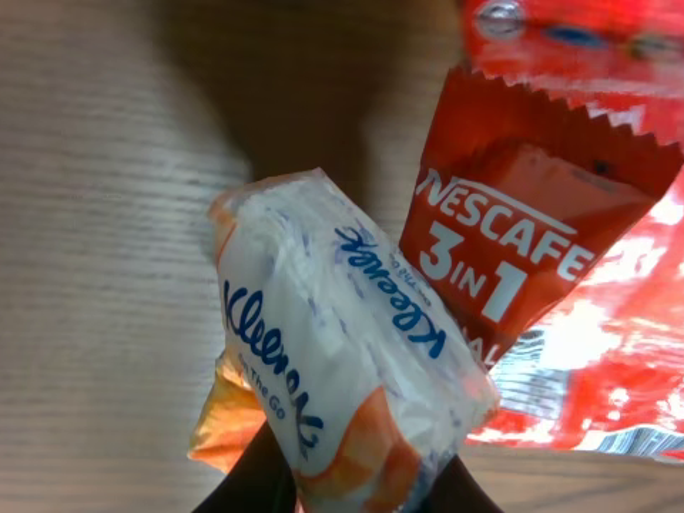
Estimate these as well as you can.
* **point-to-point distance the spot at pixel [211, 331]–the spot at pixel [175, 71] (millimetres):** 78
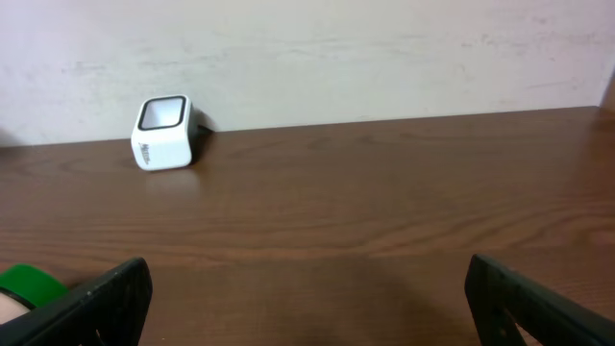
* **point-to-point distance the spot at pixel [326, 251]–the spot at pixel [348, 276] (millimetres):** 38
